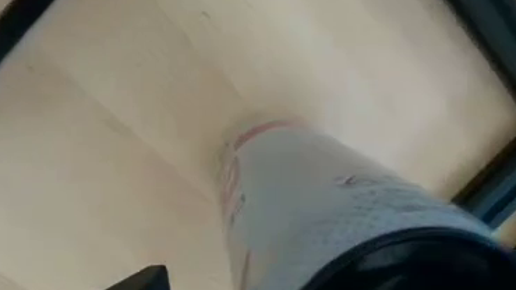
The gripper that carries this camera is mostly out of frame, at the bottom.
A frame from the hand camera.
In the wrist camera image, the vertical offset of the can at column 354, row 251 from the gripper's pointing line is 2.1 cm up.
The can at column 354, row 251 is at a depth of 8.0 cm.
